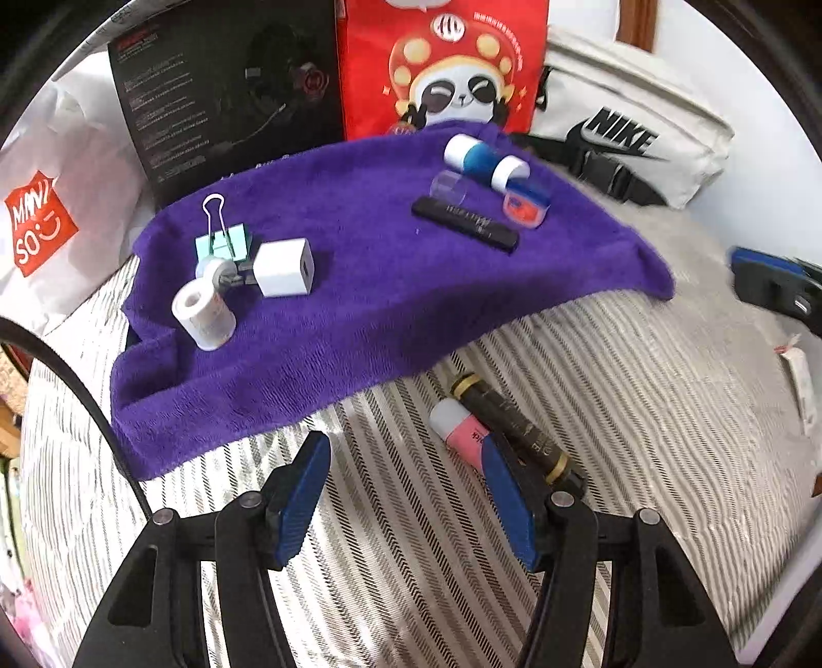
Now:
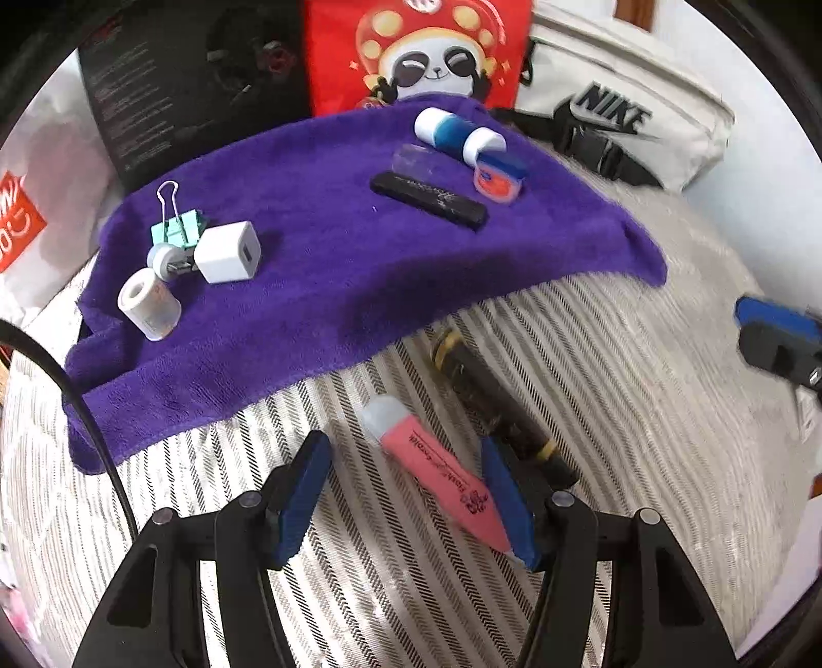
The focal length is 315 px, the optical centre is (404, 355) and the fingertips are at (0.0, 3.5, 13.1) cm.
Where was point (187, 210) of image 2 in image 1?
[234, 225]
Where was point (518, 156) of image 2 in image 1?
[541, 183]
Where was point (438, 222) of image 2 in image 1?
[475, 245]
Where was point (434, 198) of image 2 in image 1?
[472, 224]
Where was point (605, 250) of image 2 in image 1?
[621, 271]
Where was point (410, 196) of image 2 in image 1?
[447, 220]
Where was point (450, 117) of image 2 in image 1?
[479, 144]
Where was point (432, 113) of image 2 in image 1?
[461, 140]
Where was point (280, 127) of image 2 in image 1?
[318, 148]
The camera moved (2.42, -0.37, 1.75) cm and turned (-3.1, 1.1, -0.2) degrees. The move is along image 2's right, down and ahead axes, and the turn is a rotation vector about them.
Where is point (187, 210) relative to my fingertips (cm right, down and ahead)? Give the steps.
In image 1: (234, 225)
Lens distortion: too large to triangulate
Depth: about 19.1 cm
Right of the camera: about -17.6 cm
Down from the camera: about -11.8 cm
From the fingertips = (right, down, depth) - fingertips = (-17.6, -11.8, 19.1) - (0.0, 3.5, 13.1) = (-17.6, -15.3, 6.0) cm
Is that point where the fingertips would close? no
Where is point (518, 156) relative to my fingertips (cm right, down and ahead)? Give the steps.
In image 1: (541, 183)
Lens distortion: too large to triangulate
Depth: about 19.8 cm
Right of the camera: about 8.9 cm
Down from the camera: about -15.6 cm
From the fingertips = (right, down, depth) - fingertips = (8.9, -15.6, 19.8) - (0.0, 3.5, 13.1) = (8.9, -19.1, 6.7) cm
Is that point where the fingertips would close? no
